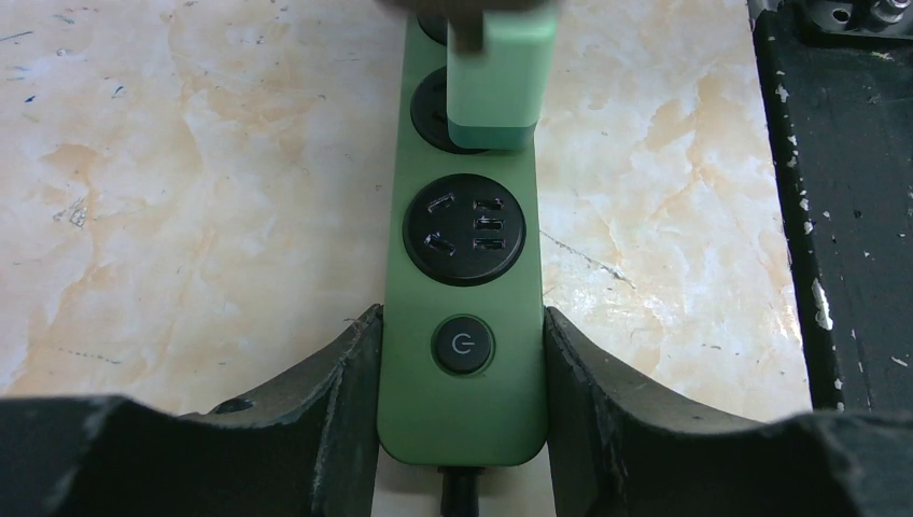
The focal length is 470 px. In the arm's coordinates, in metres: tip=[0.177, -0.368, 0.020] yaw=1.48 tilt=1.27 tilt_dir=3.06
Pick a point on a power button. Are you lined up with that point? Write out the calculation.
Power button: at (464, 336)
Going straight down, the gripper lands at: (464, 318)
Error right in the picture ≈ 0.000 m
Error up in the picture ≈ -0.011 m
Picture right, in the arm's axes = (cos(yaw), sin(yaw)) = (cos(1.48), sin(1.48)) = (0.091, 0.996)
Picture up, in the arm's axes = (-sin(yaw), cos(yaw)) = (-0.996, 0.091)
Move = error right · picture right + error up · picture up = 0.000 · (0.091, 0.996) + (-0.011) · (-0.996, 0.091) = (0.011, -0.001) m
Goal = tip + move = (0.177, -0.368) + (0.011, -0.001) = (0.188, -0.369) m
Length of the move = √(0.011² + (-0.001)²) = 0.011 m
Lined up (within 0.02 m)? 0.011 < 0.02, so yes
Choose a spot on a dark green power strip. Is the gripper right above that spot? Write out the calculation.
Dark green power strip: at (461, 408)
Going straight down, the gripper lands at: (464, 318)
Error right in the picture ≈ 0.000 m
Error up in the picture ≈ -0.029 m
Picture right, in the arm's axes = (cos(yaw), sin(yaw)) = (cos(1.48), sin(1.48)) = (0.091, 0.996)
Picture up, in the arm's axes = (-sin(yaw), cos(yaw)) = (-0.996, 0.091)
Move = error right · picture right + error up · picture up = 0.000 · (0.091, 0.996) + (-0.029) · (-0.996, 0.091) = (0.029, -0.003) m
Goal = tip + move = (0.177, -0.368) + (0.029, -0.003) = (0.206, -0.371) m
Length of the move = √(0.029² + (-0.003)²) = 0.029 m
Lined up (within 0.02 m)? 0.029 ≥ 0.02, so no
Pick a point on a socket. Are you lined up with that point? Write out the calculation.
Socket: at (464, 223)
Going straight down, the gripper lands at: (464, 318)
Error right in the picture ≈ 0.000 m
Error up in the picture ≈ 0.022 m
Picture right, in the arm's axes = (cos(yaw), sin(yaw)) = (cos(1.48), sin(1.48)) = (0.091, 0.996)
Picture up, in the arm's axes = (-sin(yaw), cos(yaw)) = (-0.996, 0.091)
Move = error right · picture right + error up · picture up = 0.000 · (0.091, 0.996) + 0.022 · (-0.996, 0.091) = (-0.022, 0.002) m
Goal = tip + move = (0.177, -0.368) + (-0.022, 0.002) = (0.155, -0.366) m
Length of the move = √((-0.022)² + 0.002²) = 0.022 m
Lined up (within 0.02 m)? 0.022 ≥ 0.02, so no
